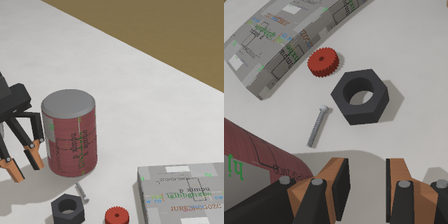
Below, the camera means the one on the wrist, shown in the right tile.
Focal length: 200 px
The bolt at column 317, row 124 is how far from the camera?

16.9 cm

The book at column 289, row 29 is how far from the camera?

20.9 cm

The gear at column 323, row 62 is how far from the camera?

19.1 cm

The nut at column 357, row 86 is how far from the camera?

16.8 cm

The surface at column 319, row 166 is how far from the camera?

15.9 cm

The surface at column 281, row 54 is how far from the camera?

19.9 cm

